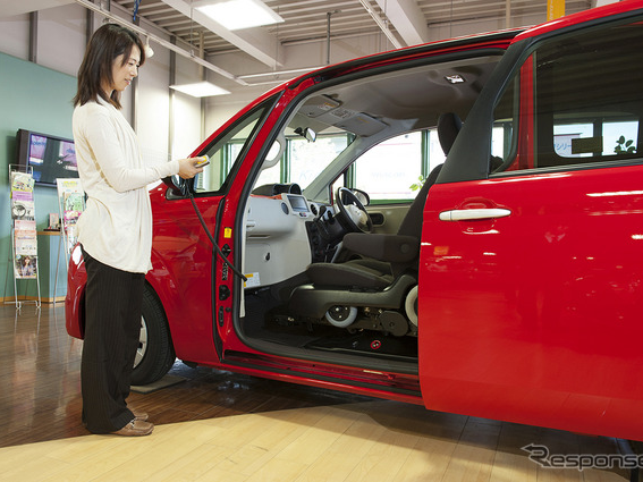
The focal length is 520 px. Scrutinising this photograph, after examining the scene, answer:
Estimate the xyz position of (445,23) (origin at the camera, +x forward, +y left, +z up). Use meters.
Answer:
(8.56, -2.01, 3.54)

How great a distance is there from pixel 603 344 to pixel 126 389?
1.73 meters

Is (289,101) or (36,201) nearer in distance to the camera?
(289,101)

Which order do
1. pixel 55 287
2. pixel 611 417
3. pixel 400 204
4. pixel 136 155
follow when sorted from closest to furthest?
pixel 611 417, pixel 136 155, pixel 400 204, pixel 55 287

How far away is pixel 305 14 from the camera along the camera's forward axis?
8496mm

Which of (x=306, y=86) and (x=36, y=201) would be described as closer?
(x=306, y=86)

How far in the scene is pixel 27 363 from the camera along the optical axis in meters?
3.20

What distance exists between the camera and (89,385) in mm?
1990

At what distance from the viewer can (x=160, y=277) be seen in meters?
2.45

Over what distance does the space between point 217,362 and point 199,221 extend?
647 millimetres

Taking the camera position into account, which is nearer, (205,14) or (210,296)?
(210,296)

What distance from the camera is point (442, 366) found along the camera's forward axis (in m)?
1.67

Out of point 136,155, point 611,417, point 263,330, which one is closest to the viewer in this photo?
point 611,417

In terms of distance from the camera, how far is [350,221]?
10.5 feet

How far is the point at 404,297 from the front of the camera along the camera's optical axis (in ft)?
7.69

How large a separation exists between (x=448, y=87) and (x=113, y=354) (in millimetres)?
2015

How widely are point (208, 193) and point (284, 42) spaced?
814cm

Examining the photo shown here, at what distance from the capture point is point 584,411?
1.49 meters

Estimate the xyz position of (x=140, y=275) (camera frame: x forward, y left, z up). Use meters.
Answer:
(2.10, 0.74, -0.14)

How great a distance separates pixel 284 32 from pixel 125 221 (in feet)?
26.7

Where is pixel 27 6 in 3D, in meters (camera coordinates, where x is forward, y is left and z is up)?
(6.00, 3.43, 2.74)

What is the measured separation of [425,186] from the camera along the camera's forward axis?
86.5 inches

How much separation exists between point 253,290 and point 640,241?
195 cm
